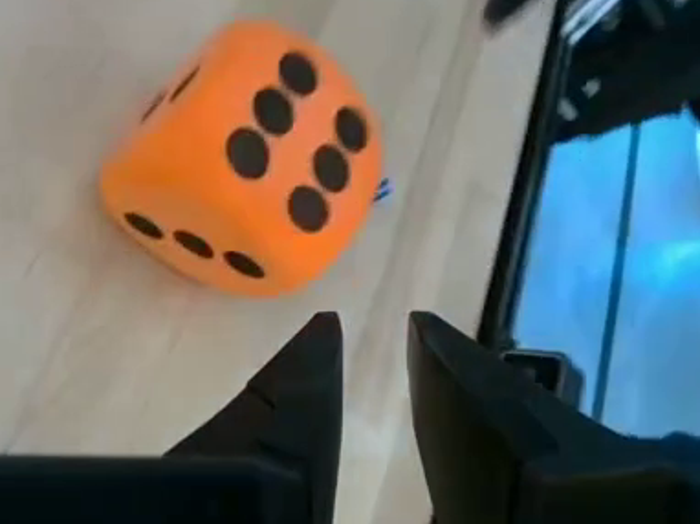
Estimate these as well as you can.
| the orange die located at (240, 180) left/right of gripper | Left. |
| fingertip approach distance the orange die located at (240, 180) | 0.09 meters. |
